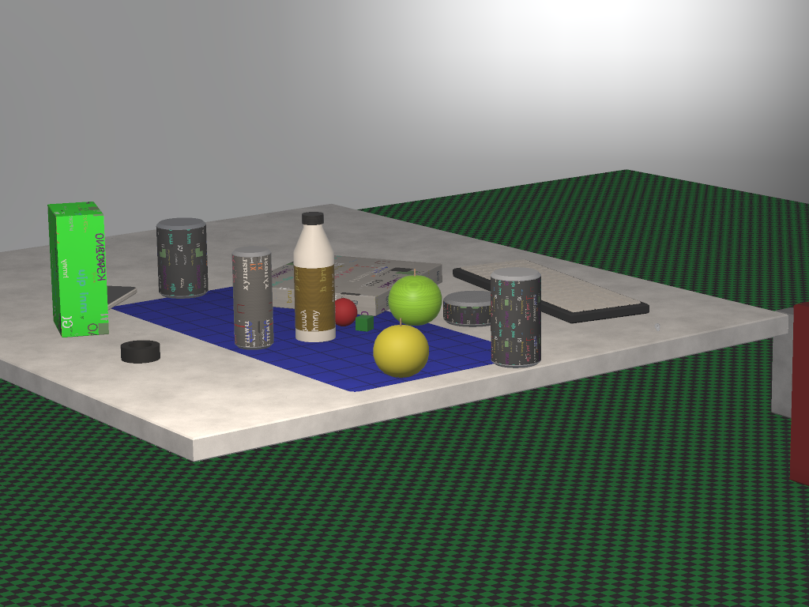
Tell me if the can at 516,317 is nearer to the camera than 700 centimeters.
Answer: Yes.
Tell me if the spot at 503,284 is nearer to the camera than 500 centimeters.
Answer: Yes.
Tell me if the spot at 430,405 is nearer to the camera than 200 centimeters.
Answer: No.
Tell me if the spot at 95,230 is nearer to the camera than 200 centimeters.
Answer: No.
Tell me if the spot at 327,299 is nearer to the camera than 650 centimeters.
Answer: Yes.
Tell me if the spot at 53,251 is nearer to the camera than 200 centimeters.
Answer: No.
